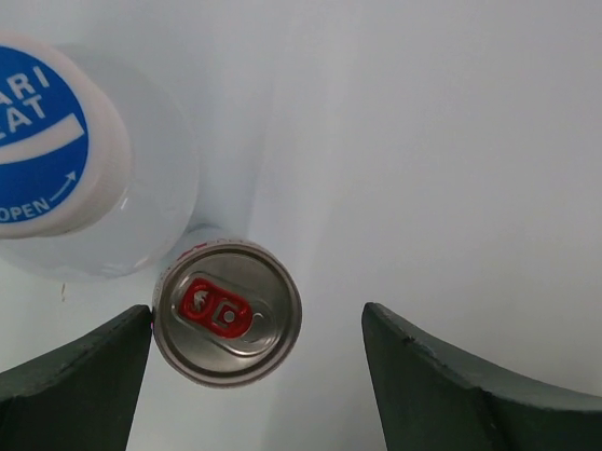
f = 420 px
How broad is the can @ (227,299)?
5.3 cm
camera to the can @ (227,299) distance pls
14.4 cm
